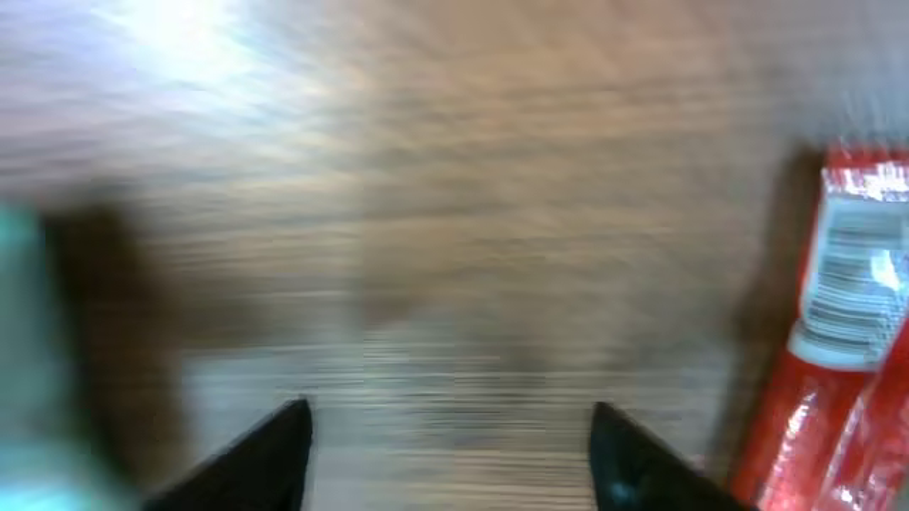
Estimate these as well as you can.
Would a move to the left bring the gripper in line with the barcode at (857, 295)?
Nope
